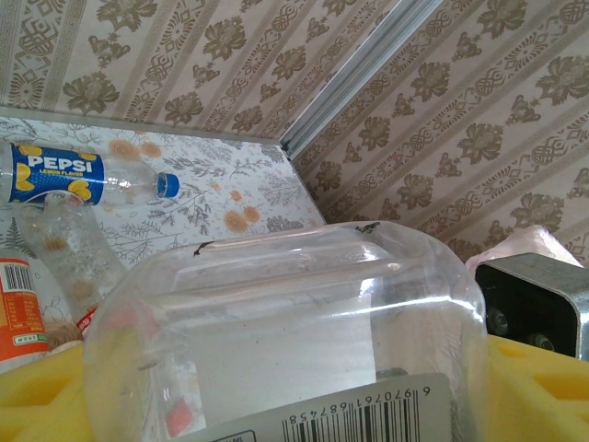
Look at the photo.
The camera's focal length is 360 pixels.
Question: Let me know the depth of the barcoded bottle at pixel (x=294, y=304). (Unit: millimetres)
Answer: That's 75 mm.

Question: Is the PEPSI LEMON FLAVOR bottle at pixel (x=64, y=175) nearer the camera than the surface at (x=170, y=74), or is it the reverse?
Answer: The PEPSI LEMON FLAVOR bottle at pixel (x=64, y=175) is nearer.

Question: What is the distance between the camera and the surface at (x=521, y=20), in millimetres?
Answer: Maybe 531 mm.

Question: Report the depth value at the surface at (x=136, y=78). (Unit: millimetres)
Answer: Around 488 mm.

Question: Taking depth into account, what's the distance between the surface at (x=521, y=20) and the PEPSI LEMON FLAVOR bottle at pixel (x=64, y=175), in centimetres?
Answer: My estimate is 64.4 cm.

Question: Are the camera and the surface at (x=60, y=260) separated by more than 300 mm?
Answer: Yes.

